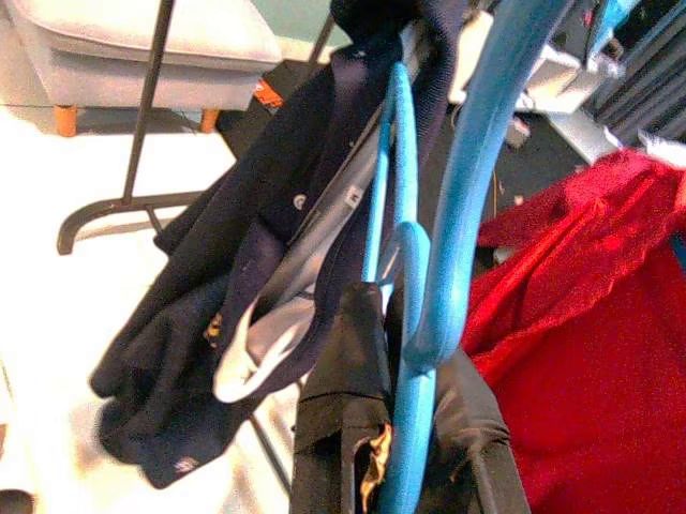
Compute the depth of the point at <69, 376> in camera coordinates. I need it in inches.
28.0
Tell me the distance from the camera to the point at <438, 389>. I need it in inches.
2.6
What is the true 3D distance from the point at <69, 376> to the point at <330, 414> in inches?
32.1
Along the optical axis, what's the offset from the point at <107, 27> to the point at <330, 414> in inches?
-26.7
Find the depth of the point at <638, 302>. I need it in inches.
12.0
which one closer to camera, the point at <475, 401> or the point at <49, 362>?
point at <475, 401>
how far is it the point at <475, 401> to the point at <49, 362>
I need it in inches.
33.1
